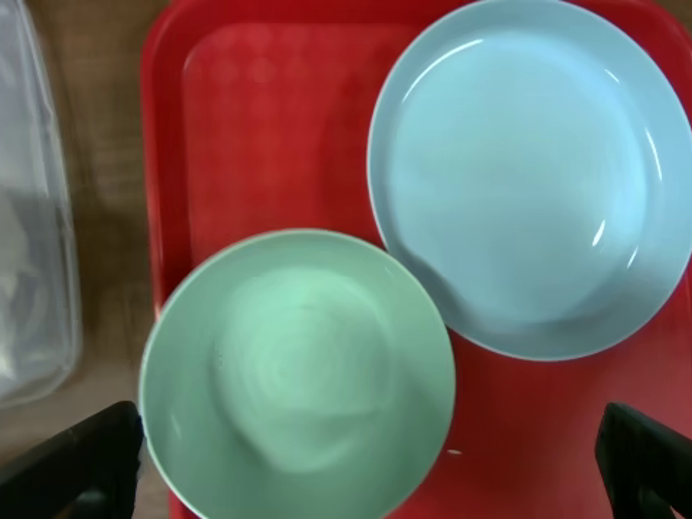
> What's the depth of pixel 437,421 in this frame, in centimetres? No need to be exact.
19 centimetres
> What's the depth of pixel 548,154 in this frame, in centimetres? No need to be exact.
25 centimetres
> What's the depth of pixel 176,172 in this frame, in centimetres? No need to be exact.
22 centimetres
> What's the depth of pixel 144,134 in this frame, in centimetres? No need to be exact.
21 centimetres
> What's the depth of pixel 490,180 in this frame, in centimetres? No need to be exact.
25 centimetres
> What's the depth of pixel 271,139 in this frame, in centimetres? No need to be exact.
23 centimetres
